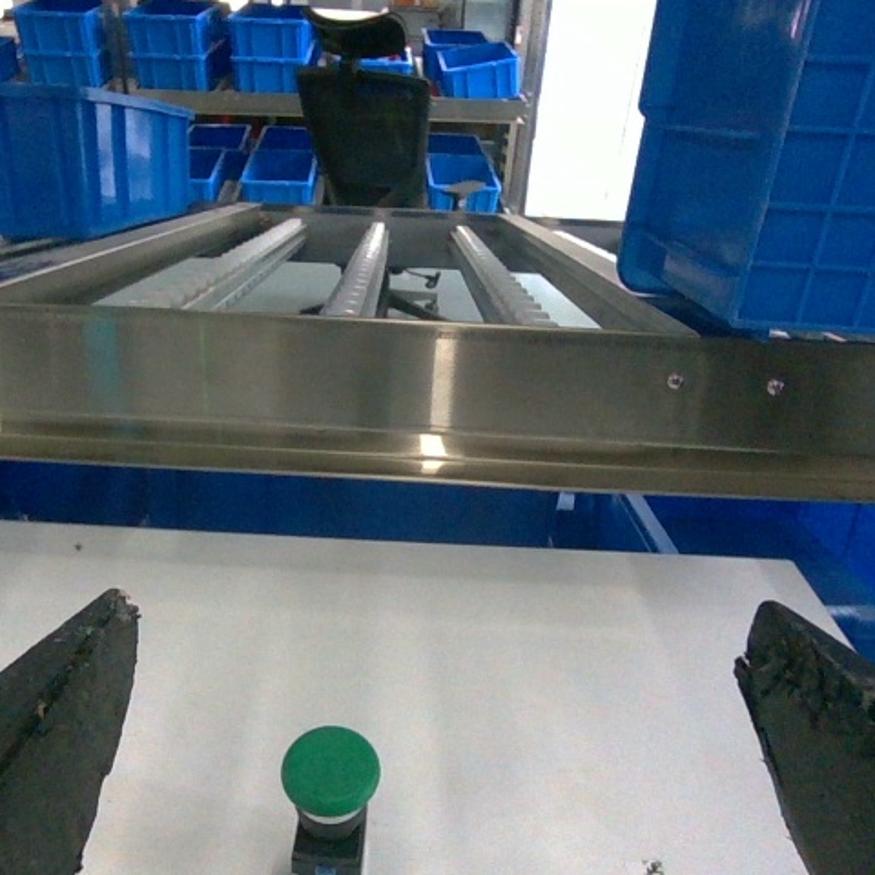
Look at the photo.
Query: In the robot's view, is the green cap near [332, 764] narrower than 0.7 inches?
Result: nope
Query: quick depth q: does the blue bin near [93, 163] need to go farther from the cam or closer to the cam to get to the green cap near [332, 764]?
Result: closer
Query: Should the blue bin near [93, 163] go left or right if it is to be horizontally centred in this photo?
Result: right
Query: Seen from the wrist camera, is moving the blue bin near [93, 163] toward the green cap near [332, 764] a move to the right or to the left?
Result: right
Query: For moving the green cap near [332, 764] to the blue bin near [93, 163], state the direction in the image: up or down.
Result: up
